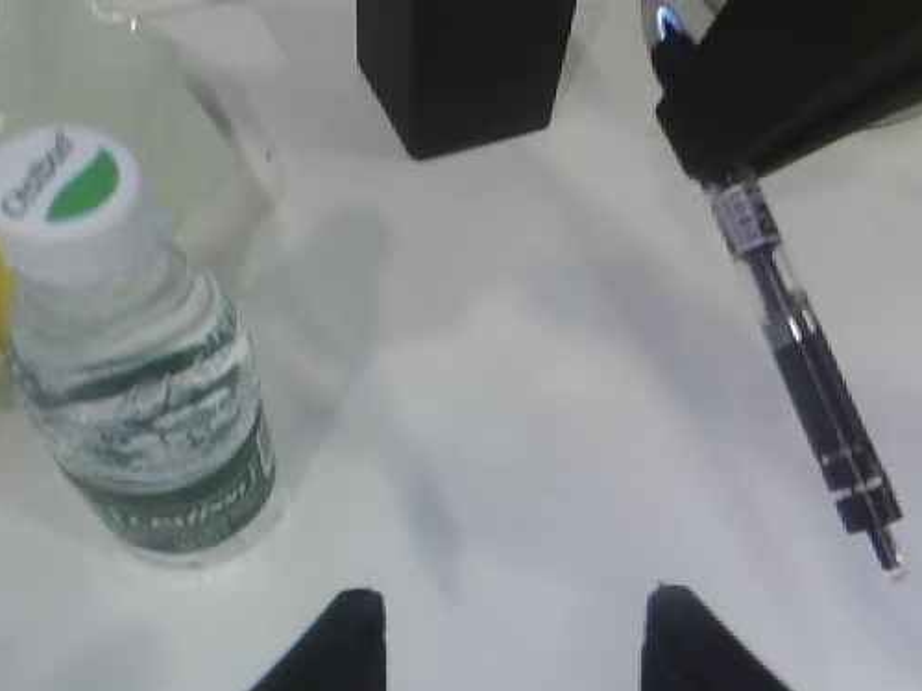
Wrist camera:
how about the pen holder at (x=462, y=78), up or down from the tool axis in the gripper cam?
Up.

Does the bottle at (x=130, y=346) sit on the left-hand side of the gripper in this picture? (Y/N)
Y.

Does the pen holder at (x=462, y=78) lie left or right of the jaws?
Left.

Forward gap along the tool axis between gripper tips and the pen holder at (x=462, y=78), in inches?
12.8 inches.

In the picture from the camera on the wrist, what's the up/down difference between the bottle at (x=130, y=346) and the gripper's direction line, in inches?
Up 0.4 inches.

